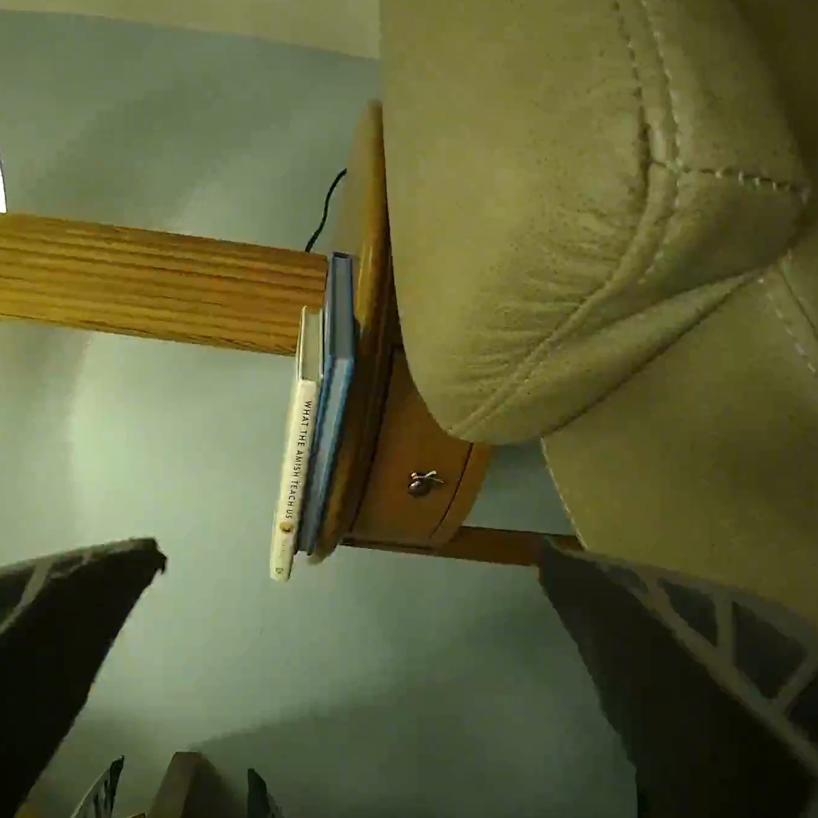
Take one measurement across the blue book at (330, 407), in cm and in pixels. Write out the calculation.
True span: about 23.4 cm
Opposite edges: (318, 536), (346, 254)
Apparent span = sqrt((346 - 318)^2 + (536 - 254)^2) = 283 px
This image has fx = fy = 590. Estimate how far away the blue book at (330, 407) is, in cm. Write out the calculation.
Distance from the camera = focal length * true span / apparent span = 590 * 23.4 / 283 = 48.8 cm
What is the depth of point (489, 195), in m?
0.16
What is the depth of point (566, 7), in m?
0.13
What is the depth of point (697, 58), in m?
0.11
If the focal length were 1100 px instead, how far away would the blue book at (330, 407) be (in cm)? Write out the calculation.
Distance from the camera = focal length * true span / apparent span = 1100 * 23.4 / 283 = 91.0 cm
